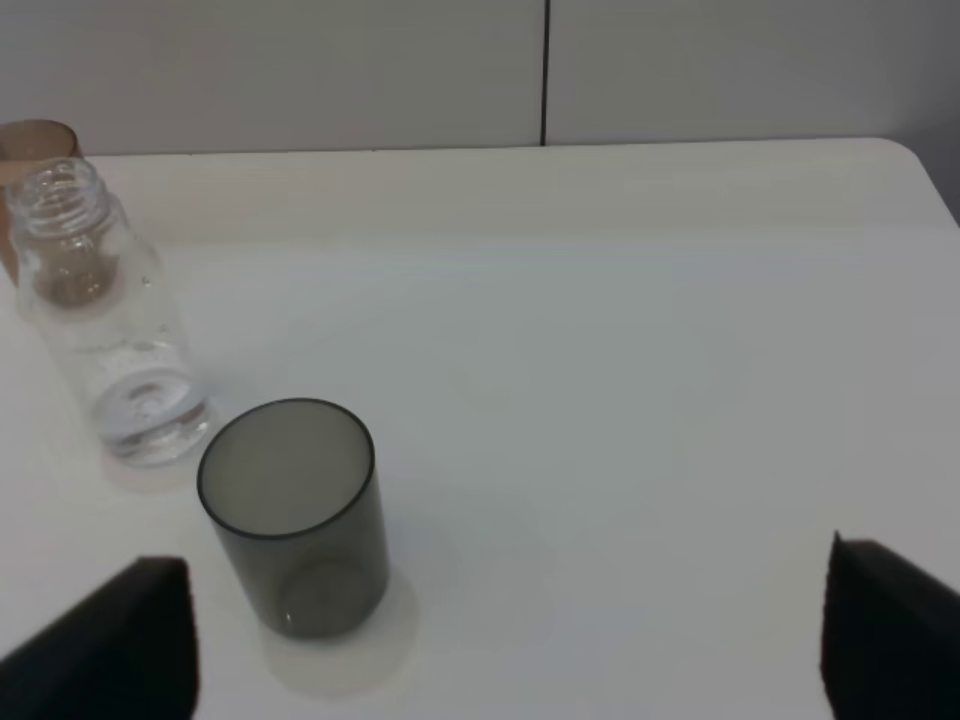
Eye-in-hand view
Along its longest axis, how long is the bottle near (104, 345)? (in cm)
It's about 15.1 cm long.

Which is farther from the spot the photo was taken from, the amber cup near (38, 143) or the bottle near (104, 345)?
The amber cup is deeper.

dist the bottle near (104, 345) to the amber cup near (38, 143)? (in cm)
About 18.4 cm, straight-line.

